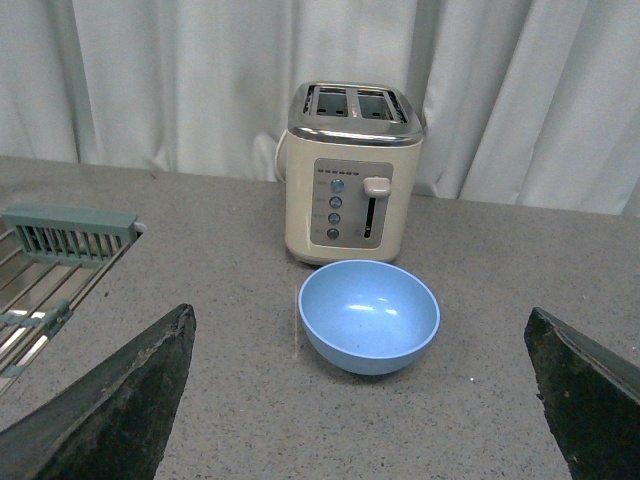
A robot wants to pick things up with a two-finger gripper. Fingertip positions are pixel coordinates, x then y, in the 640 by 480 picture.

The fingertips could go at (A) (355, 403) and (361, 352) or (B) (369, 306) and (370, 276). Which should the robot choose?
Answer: A

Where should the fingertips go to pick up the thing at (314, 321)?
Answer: [[396, 340], [456, 351]]

